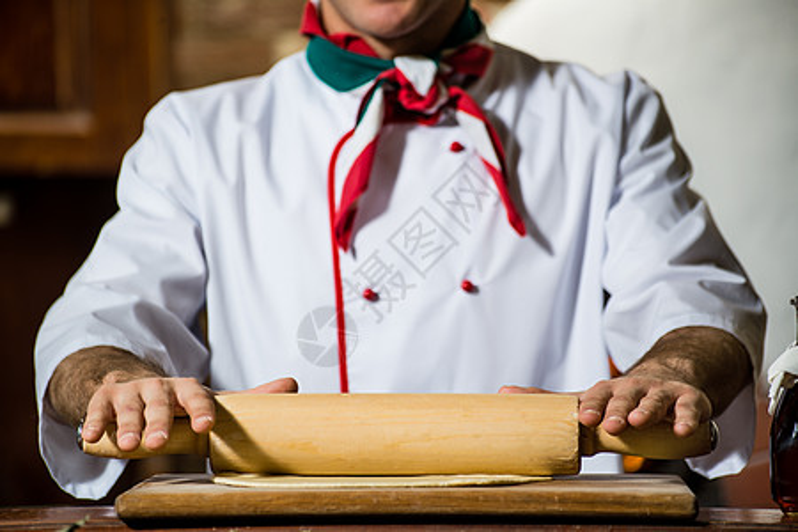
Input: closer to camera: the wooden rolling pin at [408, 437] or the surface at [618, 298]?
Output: wooden rolling pin at [408, 437]
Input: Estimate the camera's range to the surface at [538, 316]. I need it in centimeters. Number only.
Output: 168.8
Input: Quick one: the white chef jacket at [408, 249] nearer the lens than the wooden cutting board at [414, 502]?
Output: no
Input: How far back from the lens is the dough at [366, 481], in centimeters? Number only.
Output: 120.3
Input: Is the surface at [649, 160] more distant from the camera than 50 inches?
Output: yes
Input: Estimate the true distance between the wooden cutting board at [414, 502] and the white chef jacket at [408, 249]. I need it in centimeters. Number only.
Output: 55.9
